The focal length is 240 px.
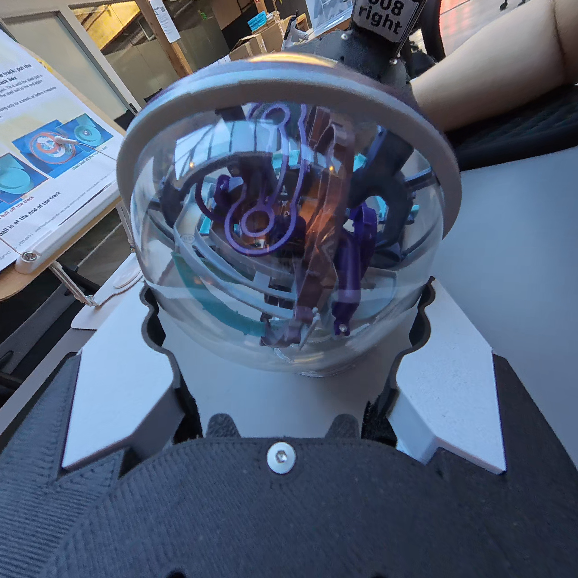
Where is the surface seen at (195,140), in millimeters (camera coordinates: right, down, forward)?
(-30, -48, 78)

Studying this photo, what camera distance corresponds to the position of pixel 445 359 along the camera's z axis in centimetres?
7.6

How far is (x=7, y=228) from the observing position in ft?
0.922

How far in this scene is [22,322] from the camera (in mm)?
913

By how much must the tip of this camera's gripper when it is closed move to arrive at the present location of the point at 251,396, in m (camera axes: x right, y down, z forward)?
(-0.033, 0.109, 0.061)

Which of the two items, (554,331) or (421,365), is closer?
(421,365)

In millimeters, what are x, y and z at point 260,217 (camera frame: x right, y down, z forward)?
(-10, -26, 88)

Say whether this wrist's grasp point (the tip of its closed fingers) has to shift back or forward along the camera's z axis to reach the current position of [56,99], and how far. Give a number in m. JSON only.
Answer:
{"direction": "forward", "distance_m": 0.200}

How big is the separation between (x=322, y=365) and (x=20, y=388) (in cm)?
52.5

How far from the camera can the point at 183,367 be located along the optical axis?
0.881ft

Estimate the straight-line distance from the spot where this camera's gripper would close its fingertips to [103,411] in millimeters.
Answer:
112

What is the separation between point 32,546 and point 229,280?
0.252 ft

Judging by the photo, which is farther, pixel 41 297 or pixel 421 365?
pixel 41 297

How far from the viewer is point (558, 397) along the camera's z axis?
0.449ft

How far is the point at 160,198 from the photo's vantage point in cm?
9.0

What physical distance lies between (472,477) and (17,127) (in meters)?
0.533

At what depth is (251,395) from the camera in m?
0.214

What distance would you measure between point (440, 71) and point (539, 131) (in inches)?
5.01

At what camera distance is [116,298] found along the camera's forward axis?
437 millimetres

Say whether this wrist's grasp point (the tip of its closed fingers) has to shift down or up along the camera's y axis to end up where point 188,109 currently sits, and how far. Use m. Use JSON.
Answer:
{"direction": "up", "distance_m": 0.038}

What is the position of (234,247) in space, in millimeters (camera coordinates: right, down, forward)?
(-21, -16, 93)

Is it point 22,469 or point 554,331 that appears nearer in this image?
point 22,469

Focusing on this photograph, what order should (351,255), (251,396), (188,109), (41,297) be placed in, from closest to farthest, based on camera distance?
(188,109)
(351,255)
(251,396)
(41,297)

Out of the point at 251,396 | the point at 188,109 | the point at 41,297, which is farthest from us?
the point at 41,297

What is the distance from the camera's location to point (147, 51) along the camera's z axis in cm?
468.0

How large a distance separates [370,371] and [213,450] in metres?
0.160

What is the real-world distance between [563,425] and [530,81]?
34.7 cm
